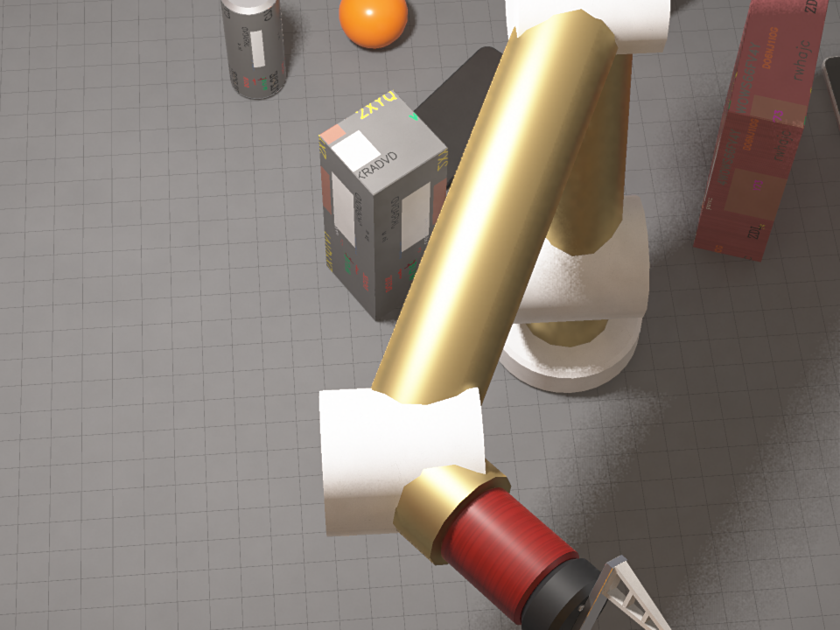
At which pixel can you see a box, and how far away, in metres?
(760, 125), 1.552 metres

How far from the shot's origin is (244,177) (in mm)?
1761

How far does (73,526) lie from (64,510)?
0.017 m

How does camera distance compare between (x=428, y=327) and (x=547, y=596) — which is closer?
(x=547, y=596)

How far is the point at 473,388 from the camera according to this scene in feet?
4.392

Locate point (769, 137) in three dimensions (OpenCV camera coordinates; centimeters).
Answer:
(28.5, -14.5, 156.3)

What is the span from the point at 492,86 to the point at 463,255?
13.8cm

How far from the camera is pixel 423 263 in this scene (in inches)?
53.80

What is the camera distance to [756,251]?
1709mm

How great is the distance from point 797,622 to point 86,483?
59.9 centimetres

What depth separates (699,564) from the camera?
1.577 meters

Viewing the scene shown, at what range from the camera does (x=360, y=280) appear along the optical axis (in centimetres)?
165.8

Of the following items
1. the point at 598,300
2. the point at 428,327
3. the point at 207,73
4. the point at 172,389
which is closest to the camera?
the point at 428,327

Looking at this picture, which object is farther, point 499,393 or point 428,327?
point 499,393

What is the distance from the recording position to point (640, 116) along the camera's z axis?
180.0 centimetres

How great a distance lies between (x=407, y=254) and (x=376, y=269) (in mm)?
34

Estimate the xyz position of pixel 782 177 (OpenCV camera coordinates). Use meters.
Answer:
(0.304, -0.115, 1.604)

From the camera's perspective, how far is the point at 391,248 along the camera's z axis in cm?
160.1
